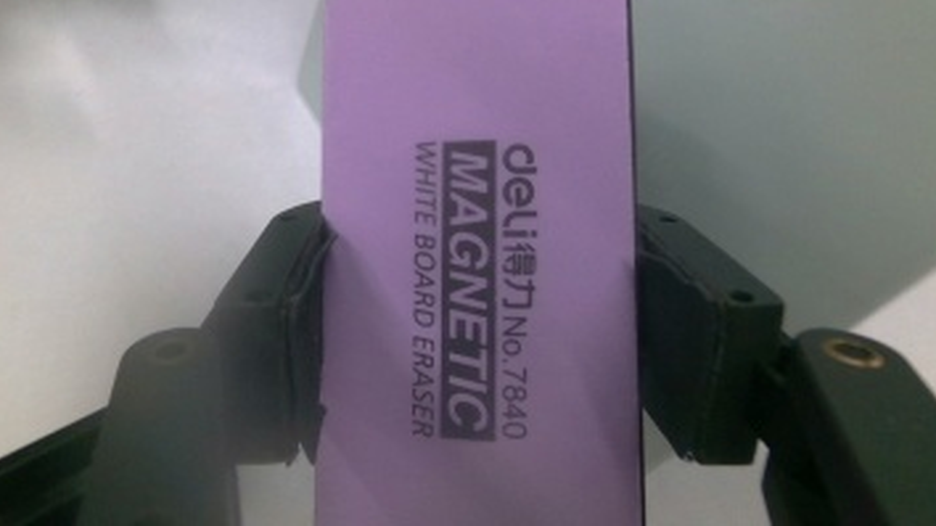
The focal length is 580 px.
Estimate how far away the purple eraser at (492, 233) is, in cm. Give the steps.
Physical size ≈ 4.1 cm
Endpoints: (337, 233), (633, 233)
Size in pixels = 633 - 337 = 296 px
Depth = focal length · physical size / size in pixels = 580 · 4.1 / 296 = 8.0 cm
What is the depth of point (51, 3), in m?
0.31
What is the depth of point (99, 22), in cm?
30.4
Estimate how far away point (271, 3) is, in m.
0.32
